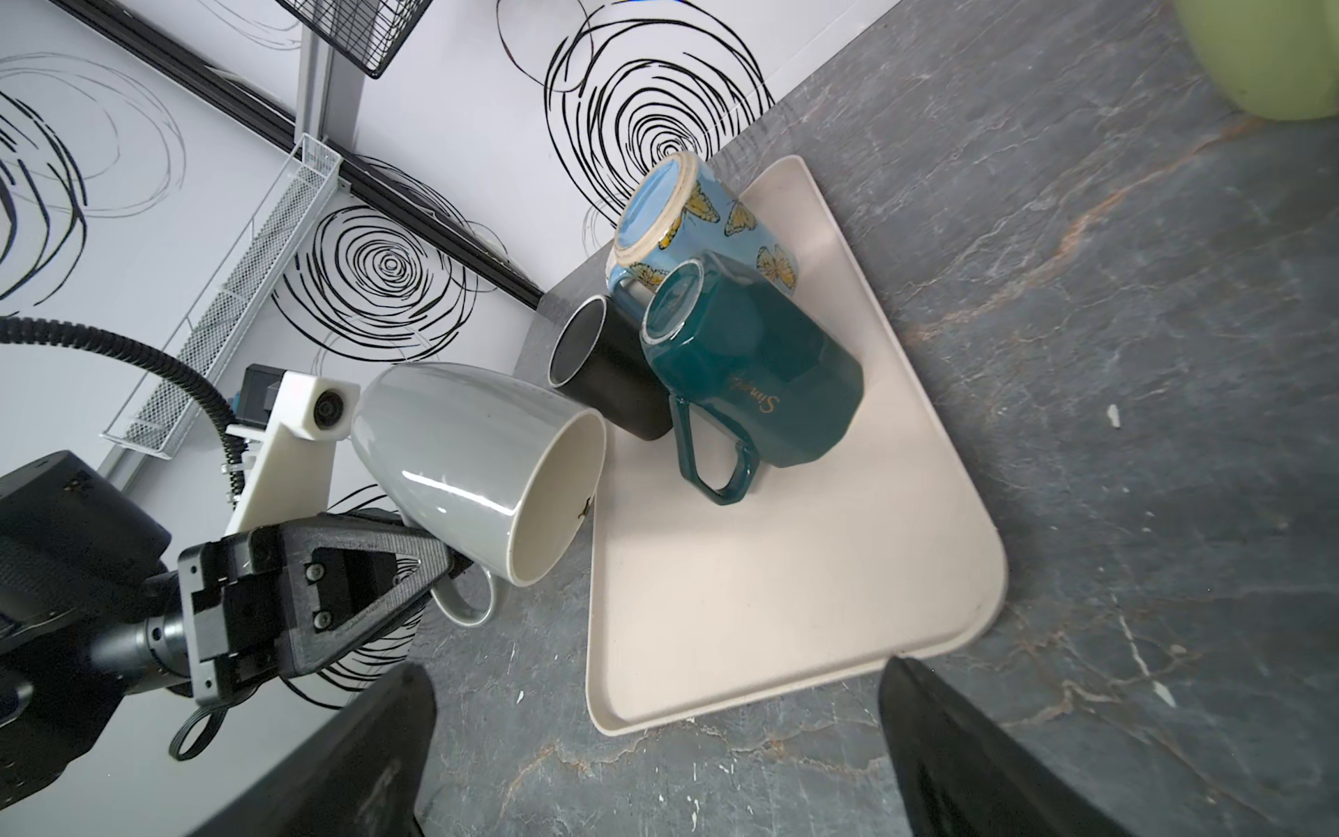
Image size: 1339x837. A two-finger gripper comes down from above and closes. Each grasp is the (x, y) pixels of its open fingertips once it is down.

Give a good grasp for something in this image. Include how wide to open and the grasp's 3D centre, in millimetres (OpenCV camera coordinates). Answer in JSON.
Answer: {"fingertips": [[583, 647], [619, 608]], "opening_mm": 48, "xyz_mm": [-41, 152, 357]}

